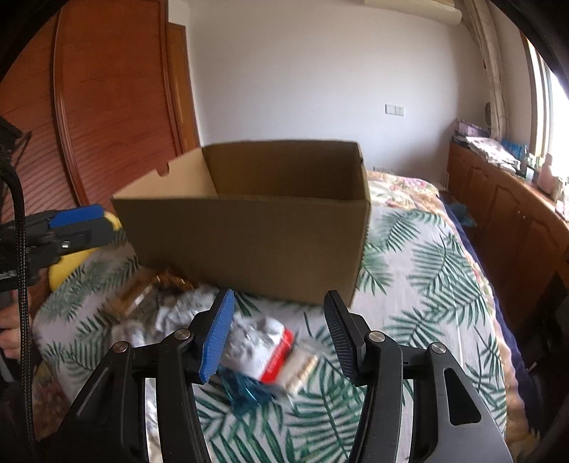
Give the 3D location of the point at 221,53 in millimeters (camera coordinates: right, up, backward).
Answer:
(-560, 1766, -1523)

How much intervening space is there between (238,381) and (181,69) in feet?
7.901

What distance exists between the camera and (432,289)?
0.211 metres

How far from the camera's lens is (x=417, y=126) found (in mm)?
1480

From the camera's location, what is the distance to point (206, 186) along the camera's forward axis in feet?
1.374

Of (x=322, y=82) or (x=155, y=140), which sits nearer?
(x=155, y=140)

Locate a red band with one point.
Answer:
(277, 358)

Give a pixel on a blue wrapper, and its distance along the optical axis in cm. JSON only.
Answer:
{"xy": [245, 392], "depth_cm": 13.7}

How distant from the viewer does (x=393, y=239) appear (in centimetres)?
29.7

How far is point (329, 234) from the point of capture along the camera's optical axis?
0.161 metres

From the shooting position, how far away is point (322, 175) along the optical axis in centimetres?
36.3

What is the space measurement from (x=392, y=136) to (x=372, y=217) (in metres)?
1.750

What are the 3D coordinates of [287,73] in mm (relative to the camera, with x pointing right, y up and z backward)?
(74, 1429, -1547)

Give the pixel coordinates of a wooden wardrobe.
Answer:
[107,107]

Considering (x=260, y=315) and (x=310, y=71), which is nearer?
(x=260, y=315)

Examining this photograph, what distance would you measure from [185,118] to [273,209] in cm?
220.6

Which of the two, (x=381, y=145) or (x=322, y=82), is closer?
(x=322, y=82)

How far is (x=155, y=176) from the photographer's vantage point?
11.75 inches

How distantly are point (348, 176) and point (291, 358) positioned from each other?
0.967ft

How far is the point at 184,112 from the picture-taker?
1762 mm
